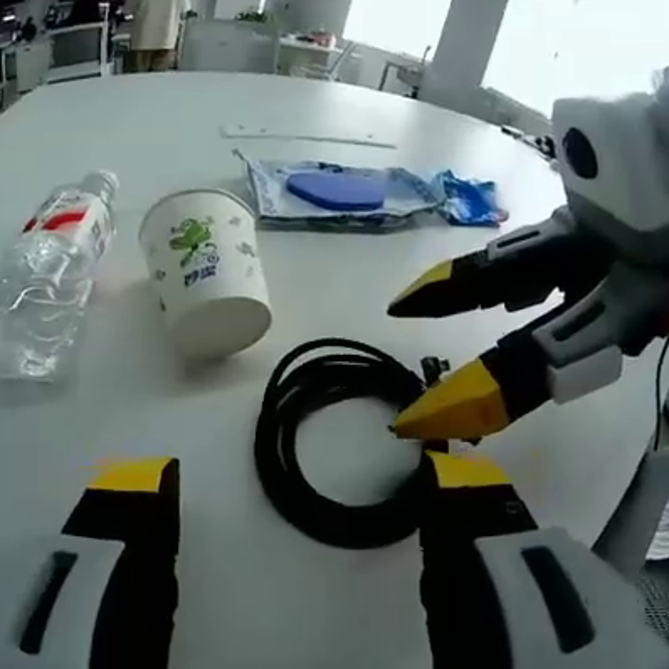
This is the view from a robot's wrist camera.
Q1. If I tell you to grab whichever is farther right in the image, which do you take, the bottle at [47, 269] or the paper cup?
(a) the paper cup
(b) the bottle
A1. (a)

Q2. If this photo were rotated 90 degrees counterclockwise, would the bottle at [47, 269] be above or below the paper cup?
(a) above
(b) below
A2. (b)

